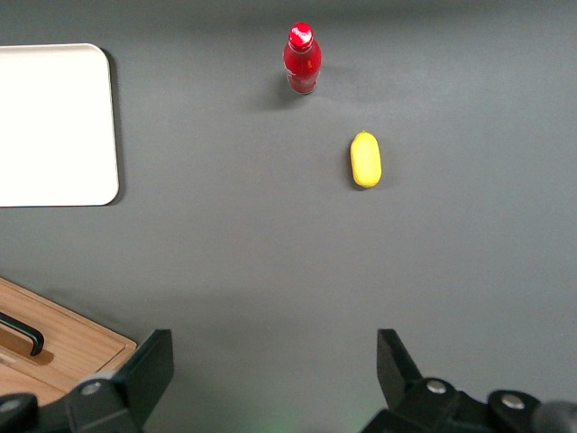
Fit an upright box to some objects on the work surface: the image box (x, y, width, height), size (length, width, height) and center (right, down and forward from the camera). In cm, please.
red bottle: [283, 23, 39, 71], [5.0, 4.5, 17.6], [2.0, -20.4, 48.0] cm

